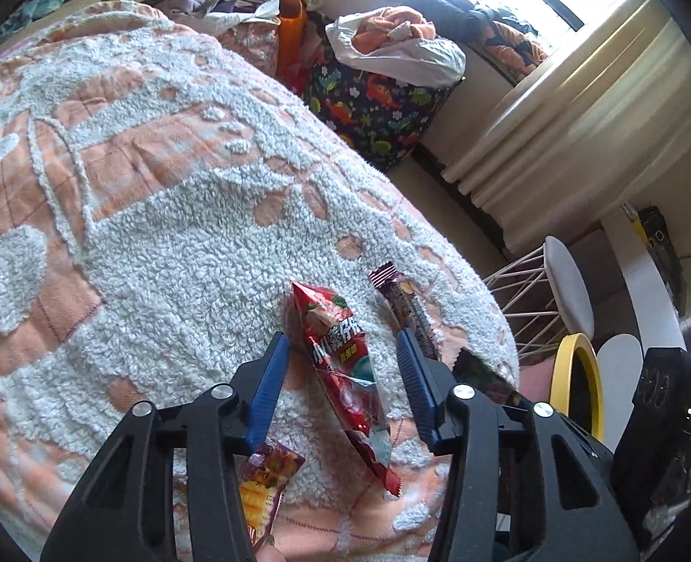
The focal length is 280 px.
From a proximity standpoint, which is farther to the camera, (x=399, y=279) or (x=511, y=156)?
(x=511, y=156)

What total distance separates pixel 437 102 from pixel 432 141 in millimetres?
350

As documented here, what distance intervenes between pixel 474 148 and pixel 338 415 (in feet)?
3.719

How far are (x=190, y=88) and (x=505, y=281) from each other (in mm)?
952

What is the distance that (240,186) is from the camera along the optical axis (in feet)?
0.454

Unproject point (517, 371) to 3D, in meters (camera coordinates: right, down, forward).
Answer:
(0.167, 0.089, 0.225)

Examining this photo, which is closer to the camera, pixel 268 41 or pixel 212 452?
pixel 212 452

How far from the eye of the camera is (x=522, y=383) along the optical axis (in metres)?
0.275

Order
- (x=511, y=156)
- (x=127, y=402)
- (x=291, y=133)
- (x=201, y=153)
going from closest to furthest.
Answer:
(x=127, y=402)
(x=201, y=153)
(x=291, y=133)
(x=511, y=156)

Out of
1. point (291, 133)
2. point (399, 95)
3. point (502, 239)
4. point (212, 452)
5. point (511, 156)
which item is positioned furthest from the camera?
point (502, 239)

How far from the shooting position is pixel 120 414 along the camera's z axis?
7.4 cm

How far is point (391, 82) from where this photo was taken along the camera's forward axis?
27.47 inches

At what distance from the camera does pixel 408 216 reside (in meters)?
0.210

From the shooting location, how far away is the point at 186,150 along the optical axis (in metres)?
0.127

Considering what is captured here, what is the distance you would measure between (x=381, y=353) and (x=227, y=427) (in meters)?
0.097

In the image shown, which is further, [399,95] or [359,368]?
[399,95]

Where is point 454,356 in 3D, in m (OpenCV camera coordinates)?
(0.075, 0.053, 0.179)

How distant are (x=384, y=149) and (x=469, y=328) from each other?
910mm

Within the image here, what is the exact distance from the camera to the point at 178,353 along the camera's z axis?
0.097m

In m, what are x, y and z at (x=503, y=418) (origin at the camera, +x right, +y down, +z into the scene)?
(0.049, 0.043, 0.068)

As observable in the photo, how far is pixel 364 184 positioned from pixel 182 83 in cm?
16.6

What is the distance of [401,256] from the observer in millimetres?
188

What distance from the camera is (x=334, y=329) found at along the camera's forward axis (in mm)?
121
